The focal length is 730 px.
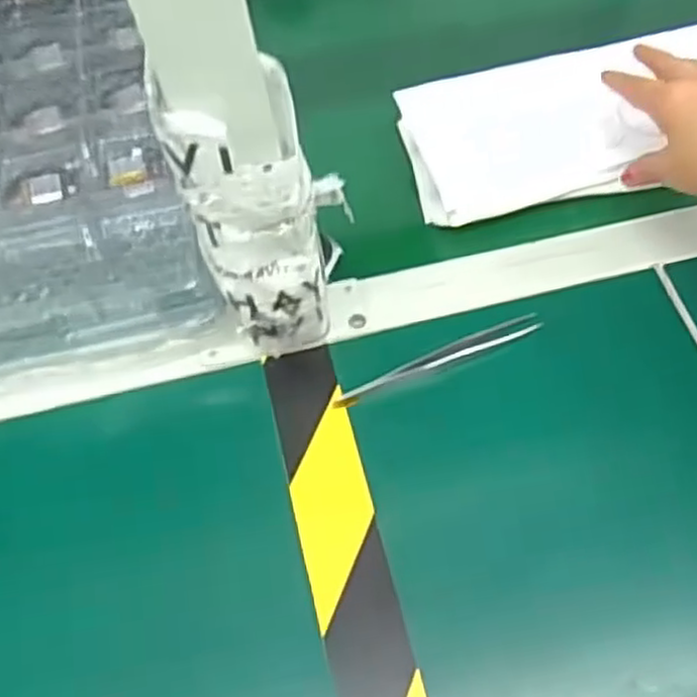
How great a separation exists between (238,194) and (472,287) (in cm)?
17.6

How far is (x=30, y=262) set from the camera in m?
0.44

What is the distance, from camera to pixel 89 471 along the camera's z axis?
84.6 cm

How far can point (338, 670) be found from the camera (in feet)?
1.08

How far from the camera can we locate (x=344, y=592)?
0.35m

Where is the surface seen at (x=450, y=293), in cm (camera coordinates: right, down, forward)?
(6.5, -3.3, 44.6)

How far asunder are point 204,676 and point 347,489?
0.66 metres

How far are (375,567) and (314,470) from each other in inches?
2.40

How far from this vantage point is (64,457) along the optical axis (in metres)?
0.82

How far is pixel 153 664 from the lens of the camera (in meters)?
0.88

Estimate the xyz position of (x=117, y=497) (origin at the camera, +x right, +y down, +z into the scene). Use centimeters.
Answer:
(-25.8, 17.4, 86.5)

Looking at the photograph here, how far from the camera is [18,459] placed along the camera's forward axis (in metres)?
0.79

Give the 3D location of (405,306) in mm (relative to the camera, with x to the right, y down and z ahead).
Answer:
(37, -24, 445)

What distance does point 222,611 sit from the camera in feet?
3.02

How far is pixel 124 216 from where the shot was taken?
1.474 ft
